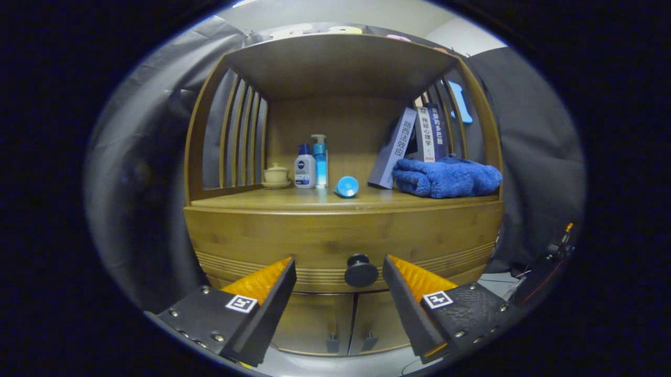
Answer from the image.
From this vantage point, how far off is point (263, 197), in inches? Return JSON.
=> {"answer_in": 11.2}
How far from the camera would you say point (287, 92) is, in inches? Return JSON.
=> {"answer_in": 18.2}
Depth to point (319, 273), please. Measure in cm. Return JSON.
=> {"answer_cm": 19.8}
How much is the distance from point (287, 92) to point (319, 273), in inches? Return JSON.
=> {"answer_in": 23.5}
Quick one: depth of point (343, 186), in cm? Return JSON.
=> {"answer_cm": 24.8}
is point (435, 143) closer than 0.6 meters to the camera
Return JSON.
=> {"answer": true}
